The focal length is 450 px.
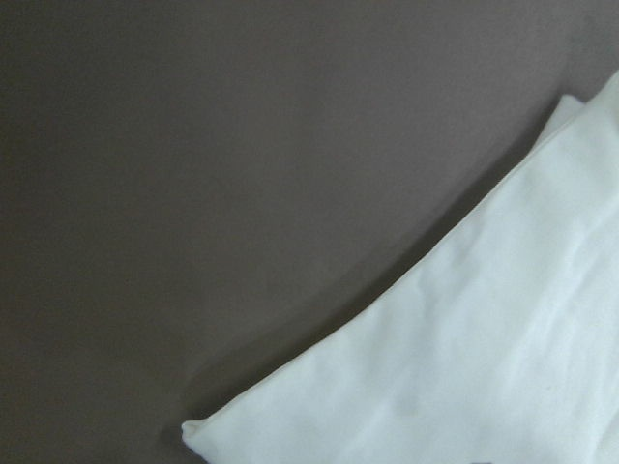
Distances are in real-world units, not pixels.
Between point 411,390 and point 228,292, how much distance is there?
0.294 ft

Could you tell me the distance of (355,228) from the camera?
198mm

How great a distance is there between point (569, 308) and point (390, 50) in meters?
0.148

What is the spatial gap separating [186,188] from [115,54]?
0.060 m

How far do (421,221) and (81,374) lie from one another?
0.510ft

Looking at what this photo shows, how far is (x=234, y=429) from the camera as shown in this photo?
17.7cm

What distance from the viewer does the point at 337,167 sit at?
7.76 inches

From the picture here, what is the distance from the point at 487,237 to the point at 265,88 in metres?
0.119

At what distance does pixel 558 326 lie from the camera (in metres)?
0.213

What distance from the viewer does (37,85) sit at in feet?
0.579

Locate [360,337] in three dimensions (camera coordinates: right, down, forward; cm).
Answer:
(2.1, 4.4, 19.2)

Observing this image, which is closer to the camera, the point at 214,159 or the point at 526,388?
the point at 214,159

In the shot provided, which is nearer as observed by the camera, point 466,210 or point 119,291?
point 119,291

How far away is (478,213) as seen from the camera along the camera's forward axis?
204 mm

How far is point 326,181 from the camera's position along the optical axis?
0.196 m

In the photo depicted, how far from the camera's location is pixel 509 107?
8.32 inches

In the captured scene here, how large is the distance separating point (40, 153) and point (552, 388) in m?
0.247

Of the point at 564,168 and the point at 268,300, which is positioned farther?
the point at 564,168

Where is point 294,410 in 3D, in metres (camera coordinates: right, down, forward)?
(-0.006, 0.072, 0.185)

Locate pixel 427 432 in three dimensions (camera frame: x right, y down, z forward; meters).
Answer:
(0.051, 0.087, 0.197)

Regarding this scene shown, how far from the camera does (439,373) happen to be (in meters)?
0.198
